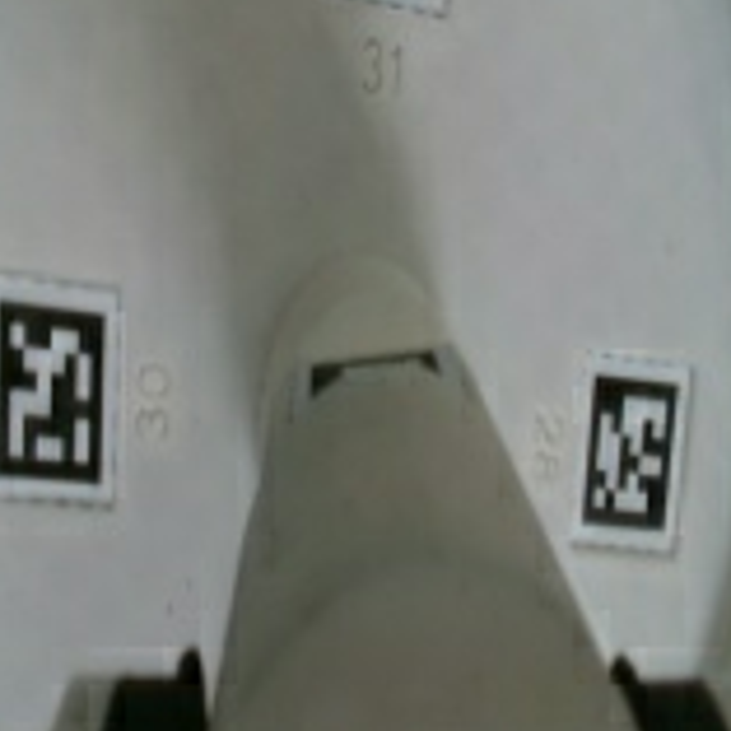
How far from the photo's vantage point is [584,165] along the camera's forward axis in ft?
0.524

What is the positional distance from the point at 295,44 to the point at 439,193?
35 mm

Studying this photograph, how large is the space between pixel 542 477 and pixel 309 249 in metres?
0.061

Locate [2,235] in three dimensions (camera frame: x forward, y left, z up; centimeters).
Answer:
(14.2, 7.1, 1.4)

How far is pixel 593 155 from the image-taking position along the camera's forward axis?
0.524ft

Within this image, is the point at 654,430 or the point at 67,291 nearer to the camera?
the point at 67,291

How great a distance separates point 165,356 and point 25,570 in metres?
0.038

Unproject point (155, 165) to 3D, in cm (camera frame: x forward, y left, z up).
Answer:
(14.6, 4.2, 2.2)

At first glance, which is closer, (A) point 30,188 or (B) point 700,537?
(A) point 30,188

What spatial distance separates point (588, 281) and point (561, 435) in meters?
0.020

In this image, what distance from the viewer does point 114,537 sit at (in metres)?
0.153

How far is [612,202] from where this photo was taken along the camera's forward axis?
0.162 m

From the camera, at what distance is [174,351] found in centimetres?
15.1

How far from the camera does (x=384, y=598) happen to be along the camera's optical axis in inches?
2.58

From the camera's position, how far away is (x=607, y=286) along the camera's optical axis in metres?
0.164

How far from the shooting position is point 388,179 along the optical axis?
15.4 centimetres

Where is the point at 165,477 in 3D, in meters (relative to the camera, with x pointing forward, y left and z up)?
(0.154, 0.042, -0.013)

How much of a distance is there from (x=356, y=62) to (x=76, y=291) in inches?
2.43

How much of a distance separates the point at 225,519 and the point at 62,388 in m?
0.036

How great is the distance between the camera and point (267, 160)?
149 millimetres

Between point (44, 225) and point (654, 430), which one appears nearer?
point (44, 225)
